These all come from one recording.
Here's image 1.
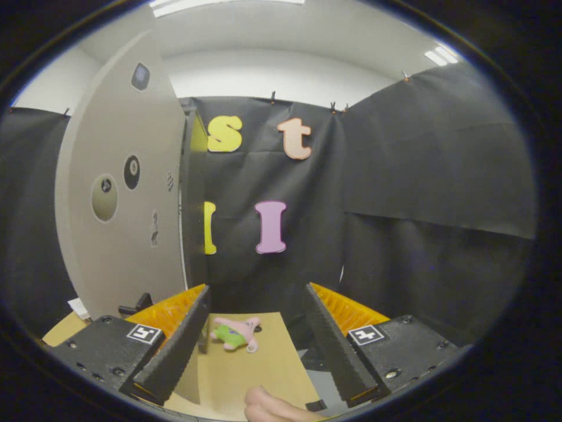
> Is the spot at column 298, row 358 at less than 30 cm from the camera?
No.
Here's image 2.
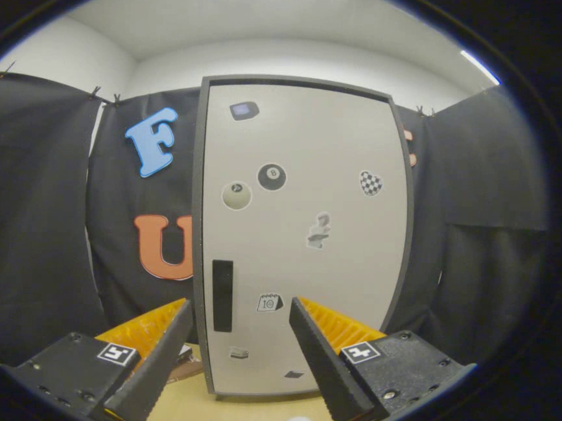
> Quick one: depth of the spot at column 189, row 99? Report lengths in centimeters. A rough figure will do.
85 cm.
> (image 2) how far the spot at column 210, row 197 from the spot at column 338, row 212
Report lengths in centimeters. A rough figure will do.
21 cm.
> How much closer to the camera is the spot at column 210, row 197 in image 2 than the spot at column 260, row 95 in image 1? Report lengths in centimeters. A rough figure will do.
56 cm.
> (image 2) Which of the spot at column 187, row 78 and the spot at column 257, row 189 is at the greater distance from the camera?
The spot at column 187, row 78.
